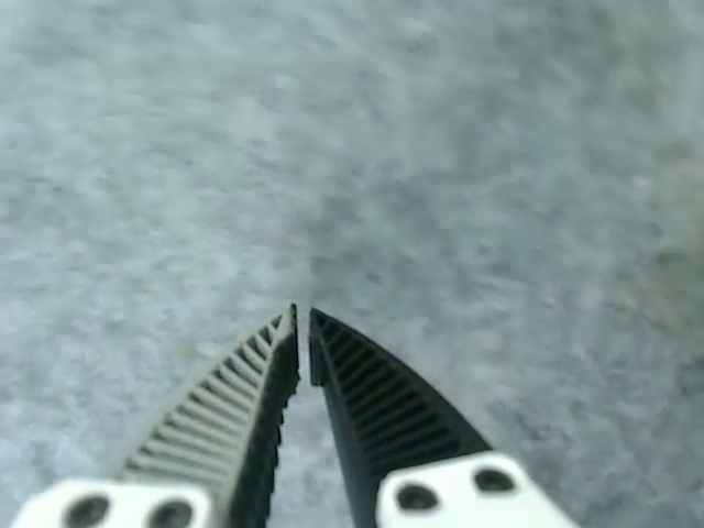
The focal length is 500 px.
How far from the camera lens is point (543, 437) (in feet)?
0.467

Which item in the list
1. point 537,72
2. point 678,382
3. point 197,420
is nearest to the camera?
point 197,420

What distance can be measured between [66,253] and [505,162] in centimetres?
11.4

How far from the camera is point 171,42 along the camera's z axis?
115 millimetres

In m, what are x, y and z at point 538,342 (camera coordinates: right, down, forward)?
(0.051, 0.021, 0.135)

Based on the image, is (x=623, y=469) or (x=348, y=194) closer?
(x=348, y=194)

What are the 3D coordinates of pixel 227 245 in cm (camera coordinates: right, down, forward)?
(-3.2, -0.5, 12.8)

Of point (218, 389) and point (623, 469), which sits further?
point (623, 469)

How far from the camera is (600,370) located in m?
0.137

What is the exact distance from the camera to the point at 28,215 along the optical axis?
0.413 ft

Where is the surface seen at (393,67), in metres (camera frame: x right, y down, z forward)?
(0.010, -0.046, 0.116)

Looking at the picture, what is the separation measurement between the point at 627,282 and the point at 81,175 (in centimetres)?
14.1

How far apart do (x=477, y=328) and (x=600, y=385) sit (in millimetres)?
39

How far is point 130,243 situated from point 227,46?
5.5 cm

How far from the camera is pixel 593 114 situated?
0.119 m

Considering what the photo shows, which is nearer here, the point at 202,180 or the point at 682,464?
the point at 202,180

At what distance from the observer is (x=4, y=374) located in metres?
0.137

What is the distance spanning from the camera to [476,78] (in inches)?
4.61

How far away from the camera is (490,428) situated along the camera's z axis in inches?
5.58

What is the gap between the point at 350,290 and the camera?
0.431 feet

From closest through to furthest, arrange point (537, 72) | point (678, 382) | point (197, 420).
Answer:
point (197, 420) → point (537, 72) → point (678, 382)

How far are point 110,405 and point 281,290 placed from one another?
2.34 inches
